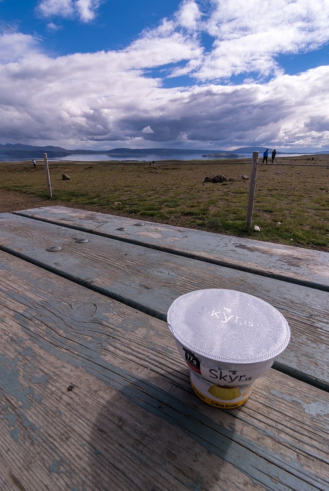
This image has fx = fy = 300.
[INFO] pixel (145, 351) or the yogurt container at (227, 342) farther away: pixel (145, 351)
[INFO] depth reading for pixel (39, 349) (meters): 0.314
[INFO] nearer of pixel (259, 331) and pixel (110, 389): pixel (259, 331)
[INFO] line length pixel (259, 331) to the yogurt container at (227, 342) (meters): 0.029
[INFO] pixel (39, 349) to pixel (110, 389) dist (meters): 0.097
